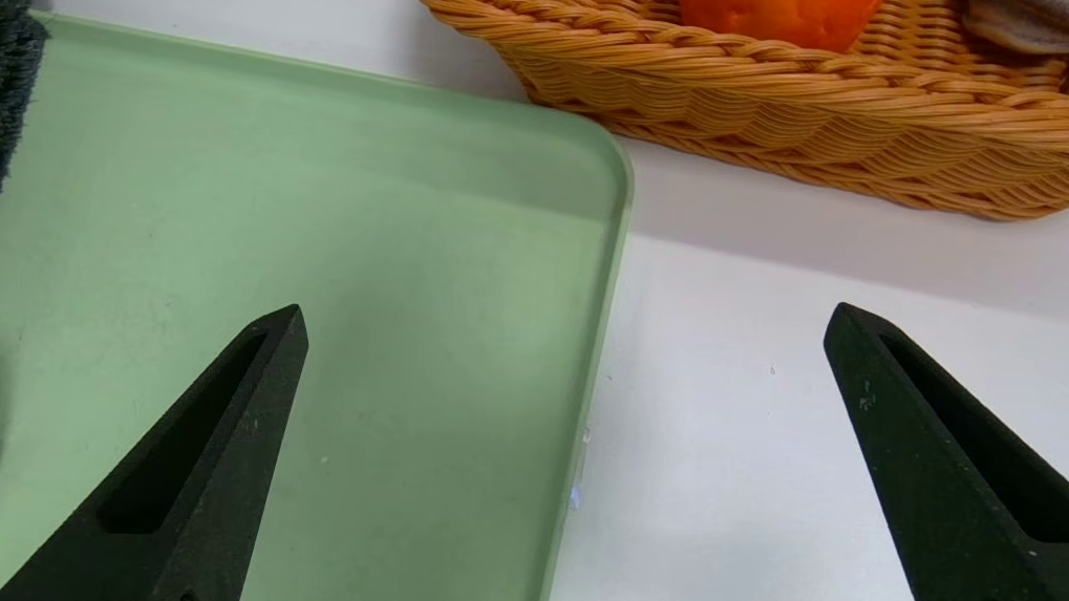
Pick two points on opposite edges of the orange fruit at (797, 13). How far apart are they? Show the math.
Physical span ~ 6.7 cm
Edge pixels: (682, 13), (875, 13)
Apparent span = 875 - 682 = 193 px
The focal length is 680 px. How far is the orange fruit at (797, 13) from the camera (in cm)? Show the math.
Distance = focal length * physical span / apparent span = 680 * 6.7 / 193 = 23.6 cm
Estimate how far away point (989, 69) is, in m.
0.29
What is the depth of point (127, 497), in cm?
7.8
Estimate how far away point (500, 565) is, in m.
0.23
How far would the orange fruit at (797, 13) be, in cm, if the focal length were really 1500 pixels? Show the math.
Distance = focal length * physical span / apparent span = 1500 * 6.7 / 193 = 52.1 cm
